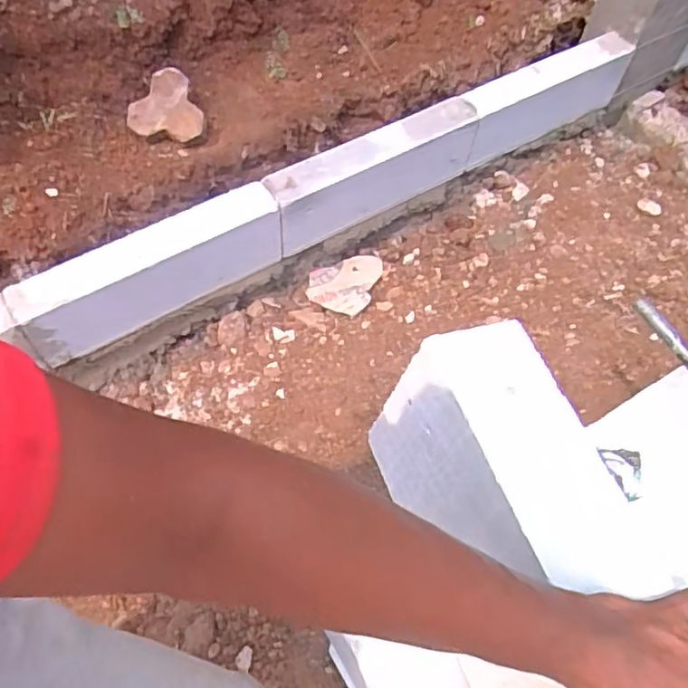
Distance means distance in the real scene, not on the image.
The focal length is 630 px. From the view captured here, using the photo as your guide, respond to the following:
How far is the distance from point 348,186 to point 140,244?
0.480 m

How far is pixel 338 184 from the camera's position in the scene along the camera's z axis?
1.425m

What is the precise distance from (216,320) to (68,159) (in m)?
0.542

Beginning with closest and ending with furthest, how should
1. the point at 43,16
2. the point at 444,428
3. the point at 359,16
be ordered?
the point at 444,428 → the point at 43,16 → the point at 359,16

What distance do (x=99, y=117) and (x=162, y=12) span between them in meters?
0.294

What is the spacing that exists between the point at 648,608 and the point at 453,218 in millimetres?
1324

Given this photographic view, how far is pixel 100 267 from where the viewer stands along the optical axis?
1.298 m

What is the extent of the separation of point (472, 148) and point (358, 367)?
0.616m

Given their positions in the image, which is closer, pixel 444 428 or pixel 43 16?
pixel 444 428

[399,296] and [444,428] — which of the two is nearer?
[444,428]

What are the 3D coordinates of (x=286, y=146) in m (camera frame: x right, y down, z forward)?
(-0.148, -0.511, 1.615)

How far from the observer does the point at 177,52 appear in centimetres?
155.0

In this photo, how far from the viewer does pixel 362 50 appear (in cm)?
162.5

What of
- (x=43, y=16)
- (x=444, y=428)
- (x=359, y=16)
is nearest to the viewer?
(x=444, y=428)

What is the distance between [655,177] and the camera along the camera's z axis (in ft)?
5.721

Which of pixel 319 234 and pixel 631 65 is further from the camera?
pixel 631 65

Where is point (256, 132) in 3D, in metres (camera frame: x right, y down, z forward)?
(-0.223, -0.539, 1.596)

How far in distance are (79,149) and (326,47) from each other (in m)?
0.671

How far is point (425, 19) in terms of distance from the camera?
1647 mm

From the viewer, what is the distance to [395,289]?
1564 mm

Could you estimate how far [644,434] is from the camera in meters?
0.730

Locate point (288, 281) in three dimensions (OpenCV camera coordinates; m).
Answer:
(-0.139, -0.154, 1.557)

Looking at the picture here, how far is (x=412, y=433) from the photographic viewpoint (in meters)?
0.581
